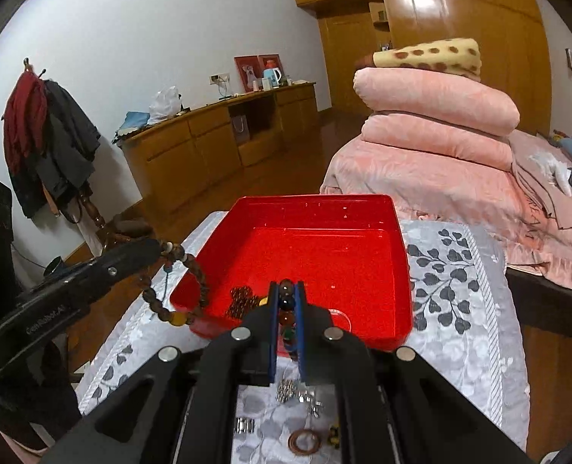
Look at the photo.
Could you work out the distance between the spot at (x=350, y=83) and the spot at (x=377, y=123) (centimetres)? 311.2
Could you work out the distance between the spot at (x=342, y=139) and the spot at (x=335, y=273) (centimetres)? 231.3
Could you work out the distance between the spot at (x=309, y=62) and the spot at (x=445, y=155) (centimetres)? 315.1
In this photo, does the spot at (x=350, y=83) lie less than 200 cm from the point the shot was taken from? nope
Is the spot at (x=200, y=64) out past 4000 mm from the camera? nope
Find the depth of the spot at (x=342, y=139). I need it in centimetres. 231.1
